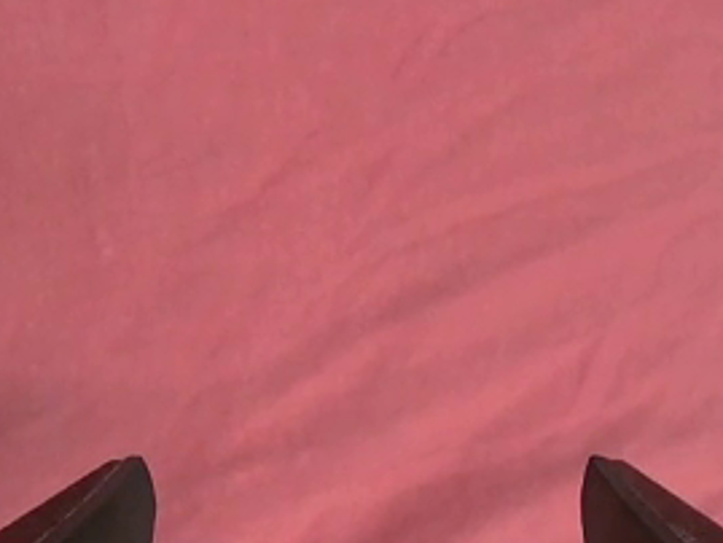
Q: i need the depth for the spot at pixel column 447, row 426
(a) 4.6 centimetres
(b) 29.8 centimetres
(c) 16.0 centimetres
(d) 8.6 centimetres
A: (b)
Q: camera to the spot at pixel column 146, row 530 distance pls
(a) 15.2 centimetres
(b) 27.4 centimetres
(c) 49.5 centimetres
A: (a)
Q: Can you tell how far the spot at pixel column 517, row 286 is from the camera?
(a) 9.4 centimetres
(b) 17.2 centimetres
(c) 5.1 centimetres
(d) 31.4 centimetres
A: (d)
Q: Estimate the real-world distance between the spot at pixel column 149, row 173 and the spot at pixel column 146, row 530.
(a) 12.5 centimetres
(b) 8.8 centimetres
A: (a)
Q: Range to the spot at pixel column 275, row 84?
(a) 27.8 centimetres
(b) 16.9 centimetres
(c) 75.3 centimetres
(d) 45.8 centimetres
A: (a)
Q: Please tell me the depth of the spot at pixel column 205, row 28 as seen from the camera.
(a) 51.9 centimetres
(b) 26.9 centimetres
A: (b)
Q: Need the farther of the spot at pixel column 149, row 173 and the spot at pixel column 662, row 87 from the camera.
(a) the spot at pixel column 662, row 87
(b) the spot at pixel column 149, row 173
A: (a)
